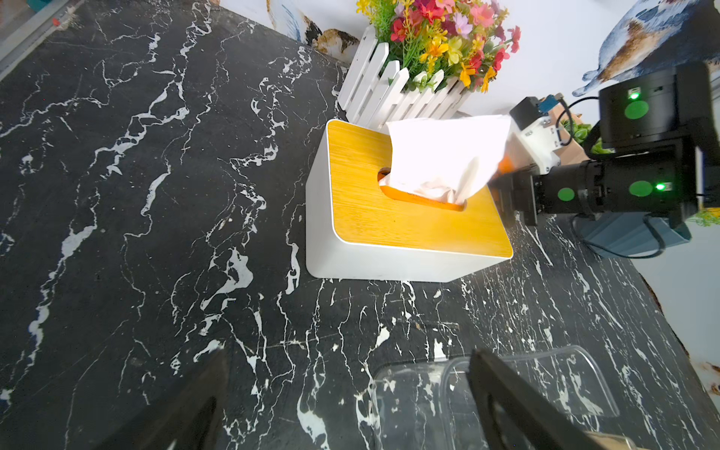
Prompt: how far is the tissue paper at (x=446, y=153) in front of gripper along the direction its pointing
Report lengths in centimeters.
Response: 17.1 cm.

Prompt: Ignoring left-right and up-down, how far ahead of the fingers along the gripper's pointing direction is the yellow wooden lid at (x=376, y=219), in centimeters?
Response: Still 12.8 cm.

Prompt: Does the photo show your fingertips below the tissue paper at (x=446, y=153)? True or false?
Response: True.

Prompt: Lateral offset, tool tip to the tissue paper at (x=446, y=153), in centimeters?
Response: That's 8.7 cm right.

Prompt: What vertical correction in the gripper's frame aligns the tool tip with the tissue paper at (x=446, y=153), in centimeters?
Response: It's 3.4 cm up in the gripper's frame.

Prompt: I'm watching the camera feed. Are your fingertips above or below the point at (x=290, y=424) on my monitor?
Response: The fingertips appear above the point at (x=290, y=424) in the camera image.

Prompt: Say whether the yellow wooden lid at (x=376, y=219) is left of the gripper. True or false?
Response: false

